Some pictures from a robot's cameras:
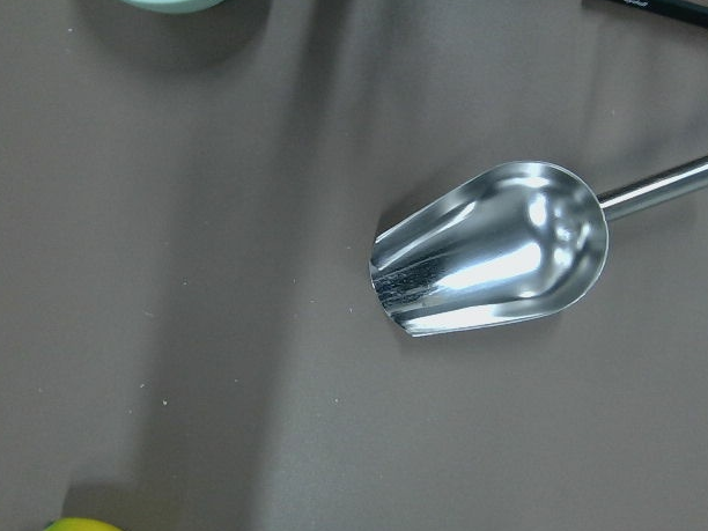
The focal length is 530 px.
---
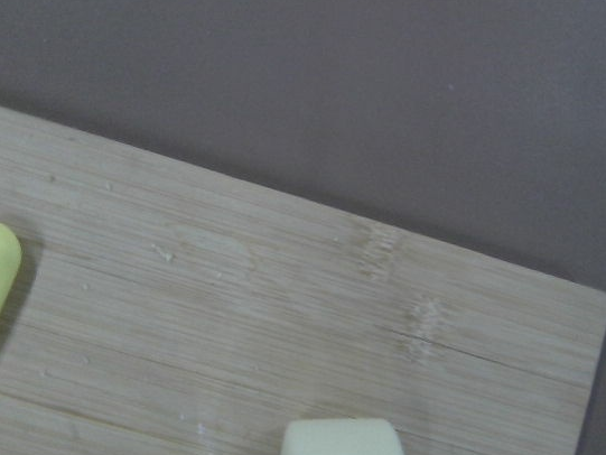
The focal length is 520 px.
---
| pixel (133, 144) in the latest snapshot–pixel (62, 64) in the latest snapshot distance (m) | 0.04 |
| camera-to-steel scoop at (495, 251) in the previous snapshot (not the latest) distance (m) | 0.35 |
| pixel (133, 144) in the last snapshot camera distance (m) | 0.18 |
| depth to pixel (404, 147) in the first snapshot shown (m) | 0.37 |
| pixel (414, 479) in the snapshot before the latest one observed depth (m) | 0.37 |
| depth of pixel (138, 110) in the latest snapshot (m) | 0.19 |
